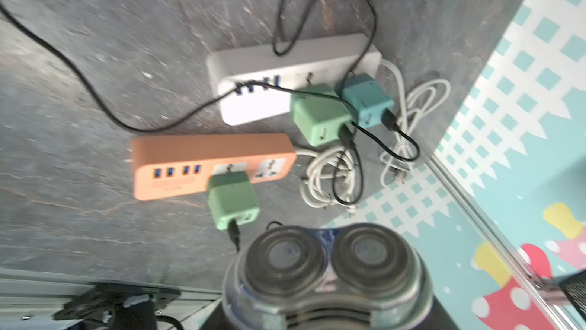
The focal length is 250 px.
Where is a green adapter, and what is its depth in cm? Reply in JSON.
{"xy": [319, 116], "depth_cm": 20.6}
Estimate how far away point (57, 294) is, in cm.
31.0
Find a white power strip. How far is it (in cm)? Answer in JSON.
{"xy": [324, 57], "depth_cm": 21.9}
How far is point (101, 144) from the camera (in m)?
0.200
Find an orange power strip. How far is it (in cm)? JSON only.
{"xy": [175, 162], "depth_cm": 21.5}
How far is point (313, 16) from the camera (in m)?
0.215
